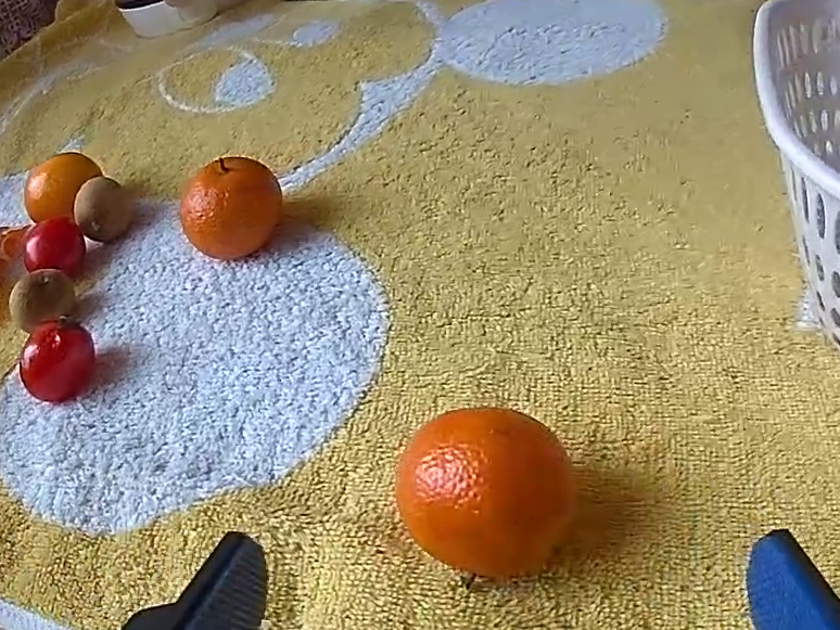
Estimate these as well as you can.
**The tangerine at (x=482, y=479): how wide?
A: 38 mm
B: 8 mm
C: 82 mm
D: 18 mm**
A

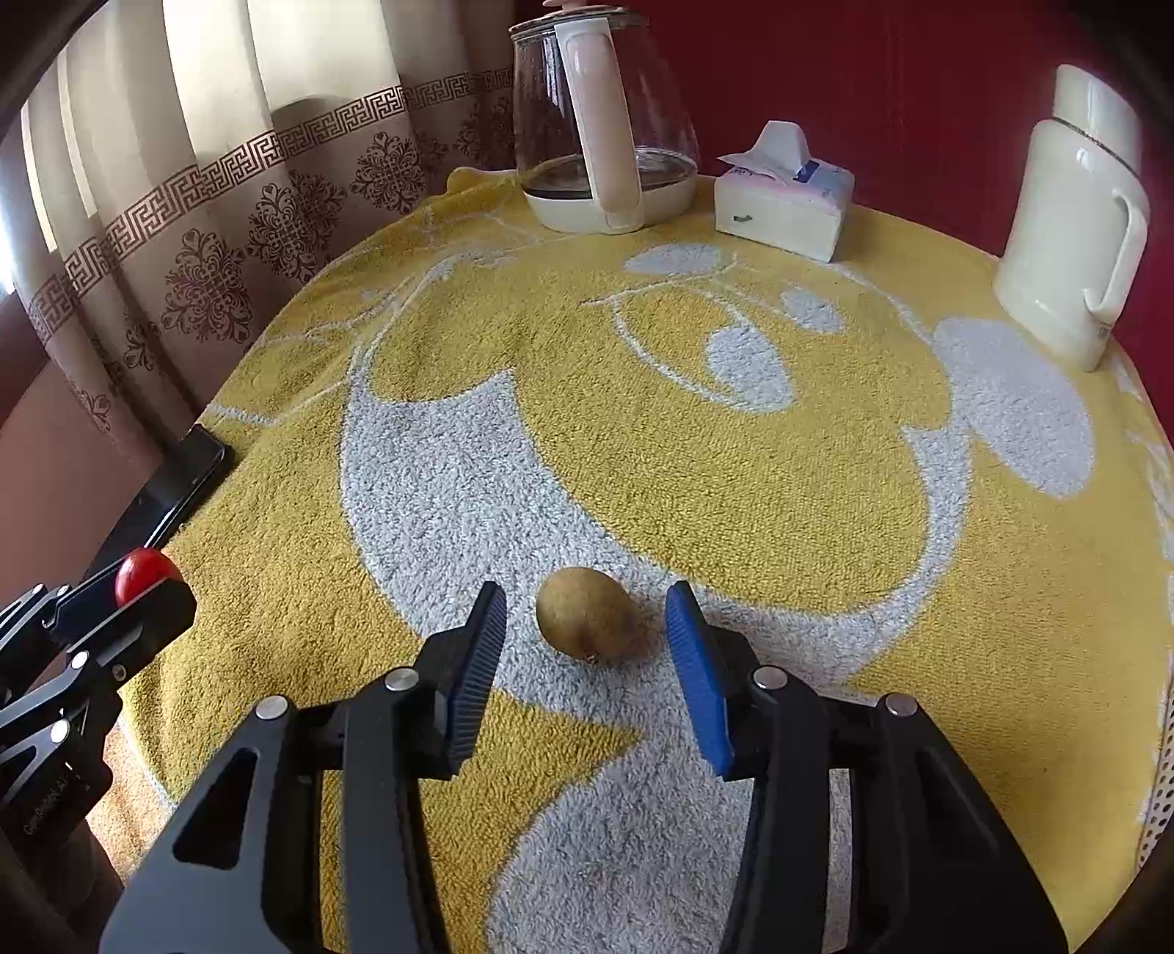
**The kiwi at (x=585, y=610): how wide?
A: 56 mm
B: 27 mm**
B

